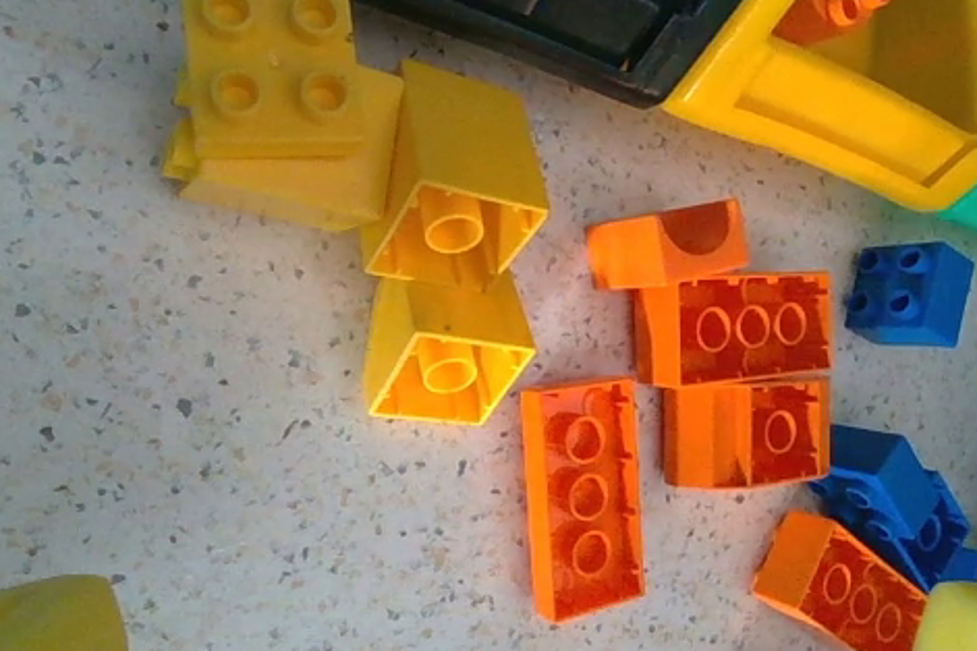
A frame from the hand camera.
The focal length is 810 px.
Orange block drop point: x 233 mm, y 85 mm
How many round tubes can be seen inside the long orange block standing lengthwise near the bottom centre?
Three tubes
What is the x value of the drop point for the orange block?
The x value is 233 mm.
how should the end effector move to reach the containers @ (839, 119), relative to itself
[m] Format: JSON Positive means right and up and forward.
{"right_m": 0.090, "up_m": 0.021, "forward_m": 0.164}
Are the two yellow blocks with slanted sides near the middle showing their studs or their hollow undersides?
They are showing their hollow undersides.
depth of the legos @ (579, 496)
[m] Format: JSON
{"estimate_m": 0.227}
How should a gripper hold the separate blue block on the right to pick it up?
By two opposite flat sides
To center the gripper on the legos @ (579, 496), go left or right? Format: JSON
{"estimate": "right"}
